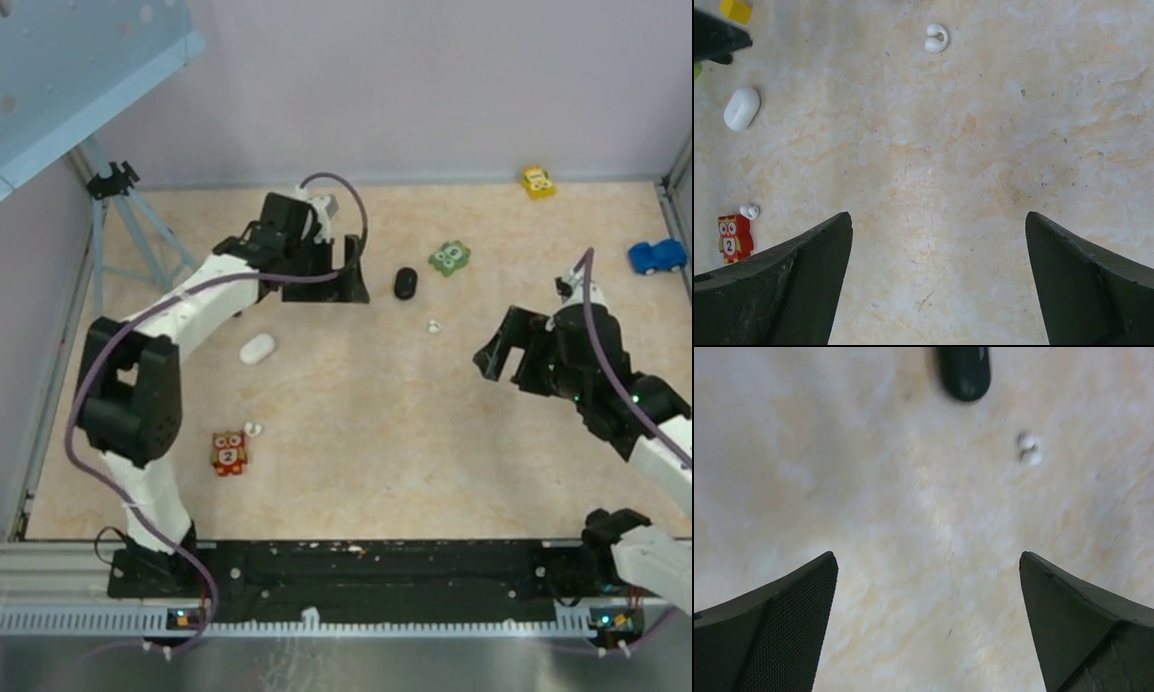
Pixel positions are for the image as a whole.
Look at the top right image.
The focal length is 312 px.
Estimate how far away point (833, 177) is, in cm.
37.8
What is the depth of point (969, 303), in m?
0.31
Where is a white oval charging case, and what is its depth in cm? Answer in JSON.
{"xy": [741, 107], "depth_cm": 41.9}
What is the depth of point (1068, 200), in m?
0.26
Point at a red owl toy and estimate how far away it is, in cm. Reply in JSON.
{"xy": [734, 237], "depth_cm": 44.1}
